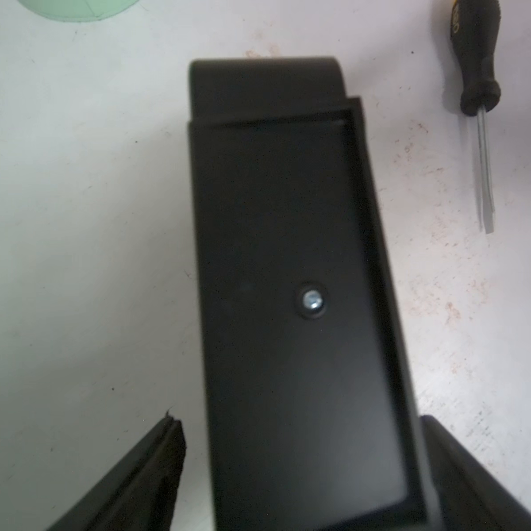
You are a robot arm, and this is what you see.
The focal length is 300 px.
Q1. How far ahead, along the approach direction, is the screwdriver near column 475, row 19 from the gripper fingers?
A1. 166 millimeters in the pointing direction.

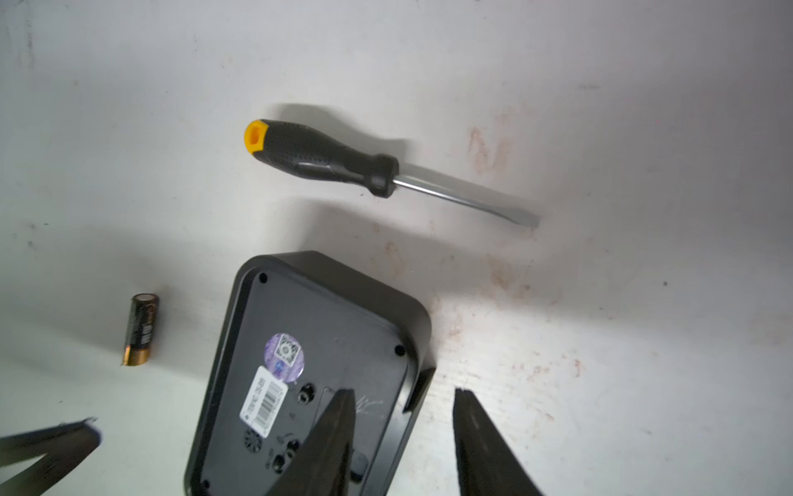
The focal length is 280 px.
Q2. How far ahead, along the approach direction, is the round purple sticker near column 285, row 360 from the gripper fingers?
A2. 37 millimeters in the pointing direction.

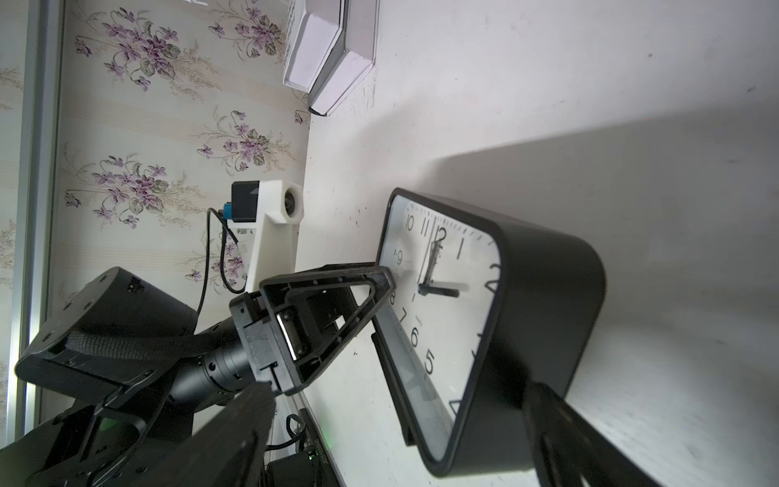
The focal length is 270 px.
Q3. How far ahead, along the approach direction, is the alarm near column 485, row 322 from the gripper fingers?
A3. 9 millimeters in the pointing direction.

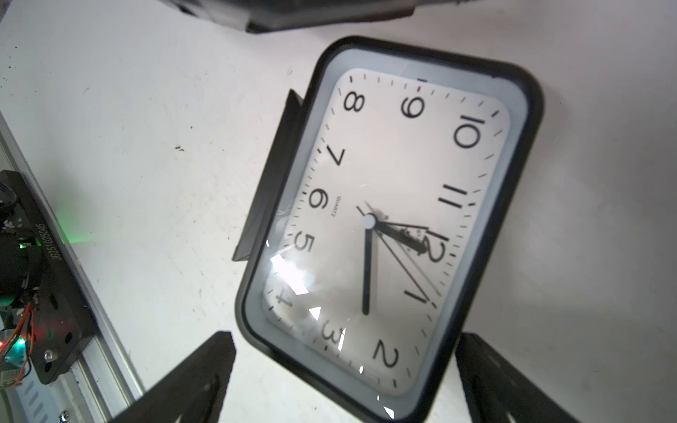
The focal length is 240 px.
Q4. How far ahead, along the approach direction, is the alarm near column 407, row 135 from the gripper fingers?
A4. 49 millimeters in the pointing direction.

